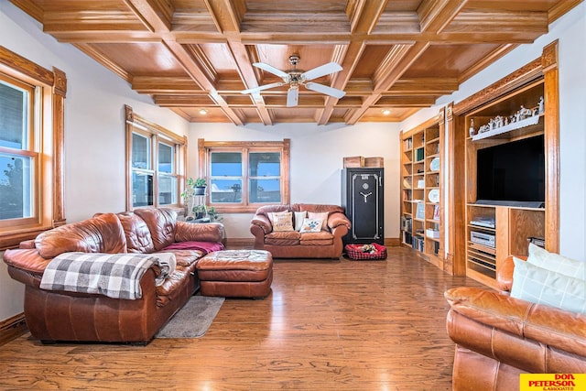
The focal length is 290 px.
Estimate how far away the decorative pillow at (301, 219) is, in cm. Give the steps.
Opposite edges: (298, 211), (298, 231)
Real size ≈ 39.5 cm
Size in the image = 231 − 211 = 20 px
Distance = focal length × real size ÷ size in the image = 290 × 39.5 ÷ 20 = 572.8 cm
